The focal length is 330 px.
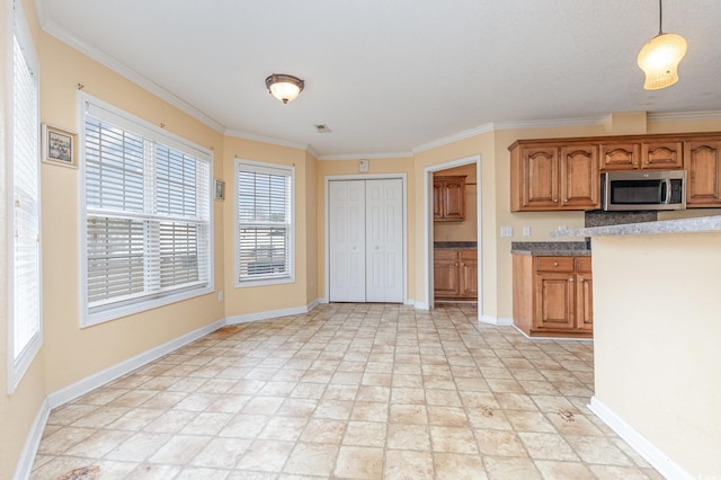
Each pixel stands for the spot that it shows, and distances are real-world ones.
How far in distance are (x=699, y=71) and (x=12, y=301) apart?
5.01 meters

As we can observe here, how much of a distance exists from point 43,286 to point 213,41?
78.1 inches

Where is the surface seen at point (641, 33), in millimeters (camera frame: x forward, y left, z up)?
(2311, -1986, 1461)

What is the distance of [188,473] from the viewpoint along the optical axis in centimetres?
152

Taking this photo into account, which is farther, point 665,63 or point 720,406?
point 665,63

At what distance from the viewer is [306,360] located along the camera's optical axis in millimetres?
2979

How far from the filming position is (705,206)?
12.1 ft

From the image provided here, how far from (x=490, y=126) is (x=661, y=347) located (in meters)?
3.25

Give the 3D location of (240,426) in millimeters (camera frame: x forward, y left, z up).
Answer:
(1909, 701, -1089)

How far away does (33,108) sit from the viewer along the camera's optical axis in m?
1.93

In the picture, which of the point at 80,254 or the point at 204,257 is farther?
the point at 204,257

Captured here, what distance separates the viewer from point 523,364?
283 centimetres

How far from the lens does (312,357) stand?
119 inches

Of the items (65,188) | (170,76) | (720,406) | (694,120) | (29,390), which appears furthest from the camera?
(694,120)

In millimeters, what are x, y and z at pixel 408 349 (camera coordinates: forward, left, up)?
(3240, -474, -1088)

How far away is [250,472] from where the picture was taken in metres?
1.53

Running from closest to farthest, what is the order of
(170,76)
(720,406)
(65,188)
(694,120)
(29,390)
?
(720,406)
(29,390)
(65,188)
(170,76)
(694,120)

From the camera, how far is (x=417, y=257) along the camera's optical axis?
523 centimetres

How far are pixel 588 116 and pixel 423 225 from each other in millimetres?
2462

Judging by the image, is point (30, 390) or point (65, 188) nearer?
point (30, 390)

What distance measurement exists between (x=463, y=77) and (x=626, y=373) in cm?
250

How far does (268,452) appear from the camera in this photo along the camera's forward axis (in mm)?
1675

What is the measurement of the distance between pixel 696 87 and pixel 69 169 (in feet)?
17.9
